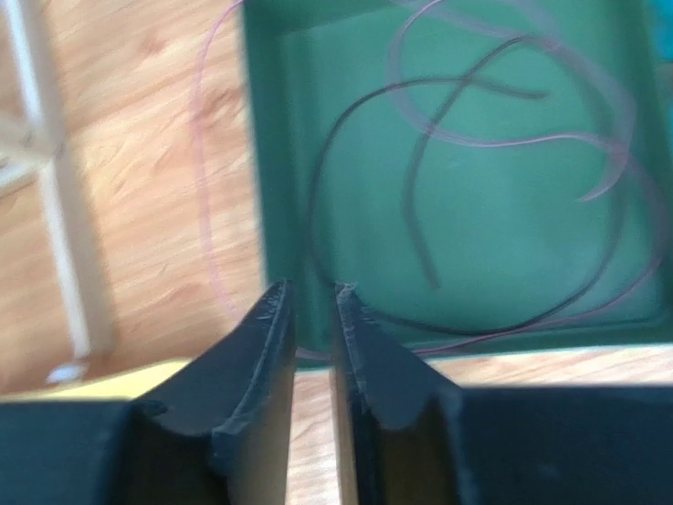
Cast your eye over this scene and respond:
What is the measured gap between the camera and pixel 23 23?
384mm

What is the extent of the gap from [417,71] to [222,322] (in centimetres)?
18.2

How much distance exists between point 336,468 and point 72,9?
35.0 cm

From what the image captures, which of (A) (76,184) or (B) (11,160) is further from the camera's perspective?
(A) (76,184)

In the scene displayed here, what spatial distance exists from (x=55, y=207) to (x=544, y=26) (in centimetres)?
30.4

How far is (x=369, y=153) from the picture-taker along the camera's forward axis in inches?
12.97

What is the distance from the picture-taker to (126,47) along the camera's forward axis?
1.254ft

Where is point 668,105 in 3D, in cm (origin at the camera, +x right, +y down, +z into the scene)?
(13.2, -5.9, 23.6)

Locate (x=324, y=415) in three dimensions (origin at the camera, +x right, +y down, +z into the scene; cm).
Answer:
(-0.7, 8.9, 32.6)

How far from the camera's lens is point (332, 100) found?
338 mm

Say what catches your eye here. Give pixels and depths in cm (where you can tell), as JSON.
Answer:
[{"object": "purple cable", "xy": [204, 175]}, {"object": "green tray", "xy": [506, 196], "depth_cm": 30.7}]

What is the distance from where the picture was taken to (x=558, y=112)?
30.2cm

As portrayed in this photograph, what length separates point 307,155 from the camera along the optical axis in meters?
0.338

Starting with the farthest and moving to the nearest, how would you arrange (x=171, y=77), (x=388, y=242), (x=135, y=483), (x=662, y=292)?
(x=171, y=77) → (x=388, y=242) → (x=662, y=292) → (x=135, y=483)

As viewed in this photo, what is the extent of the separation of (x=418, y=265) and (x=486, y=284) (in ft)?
0.118

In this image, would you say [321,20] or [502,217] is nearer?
[502,217]

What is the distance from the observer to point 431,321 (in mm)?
313

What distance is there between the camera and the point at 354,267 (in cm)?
32.7
